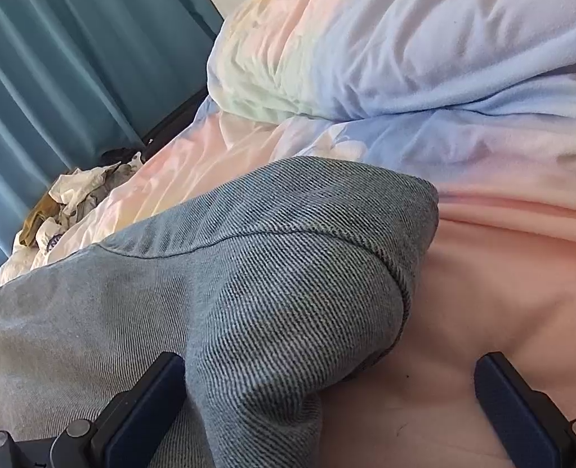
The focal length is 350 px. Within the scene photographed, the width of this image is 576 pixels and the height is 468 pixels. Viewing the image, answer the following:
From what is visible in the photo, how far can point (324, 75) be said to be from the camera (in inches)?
10.61

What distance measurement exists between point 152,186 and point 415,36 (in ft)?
1.525

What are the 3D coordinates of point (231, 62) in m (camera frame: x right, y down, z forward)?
(-0.087, -0.247, 0.452)

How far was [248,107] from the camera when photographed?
46.0 centimetres

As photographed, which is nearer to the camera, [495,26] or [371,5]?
[495,26]

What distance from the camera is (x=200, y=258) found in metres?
0.141

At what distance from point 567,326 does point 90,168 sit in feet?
5.881

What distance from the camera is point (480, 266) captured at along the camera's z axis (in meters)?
0.121

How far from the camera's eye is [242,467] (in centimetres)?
6.6

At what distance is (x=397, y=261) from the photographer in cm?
9.5

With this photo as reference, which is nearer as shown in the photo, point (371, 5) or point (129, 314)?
point (129, 314)

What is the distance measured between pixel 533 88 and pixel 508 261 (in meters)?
0.094

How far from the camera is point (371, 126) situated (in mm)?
241

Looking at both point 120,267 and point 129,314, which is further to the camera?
point 120,267

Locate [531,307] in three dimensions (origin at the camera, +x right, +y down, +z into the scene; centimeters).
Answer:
(8.4, 2.5, 9.7)

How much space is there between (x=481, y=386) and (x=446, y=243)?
0.069 m

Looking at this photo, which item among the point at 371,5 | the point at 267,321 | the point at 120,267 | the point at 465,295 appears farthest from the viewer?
the point at 371,5

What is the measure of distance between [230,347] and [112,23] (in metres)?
1.821

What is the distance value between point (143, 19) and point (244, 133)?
1.458m

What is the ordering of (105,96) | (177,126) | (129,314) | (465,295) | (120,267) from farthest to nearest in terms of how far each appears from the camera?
(105,96) → (177,126) → (120,267) → (129,314) → (465,295)

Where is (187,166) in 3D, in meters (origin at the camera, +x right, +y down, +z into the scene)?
(-0.148, -0.098, 0.485)

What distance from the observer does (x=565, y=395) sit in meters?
0.070

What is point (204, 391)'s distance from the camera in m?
0.082
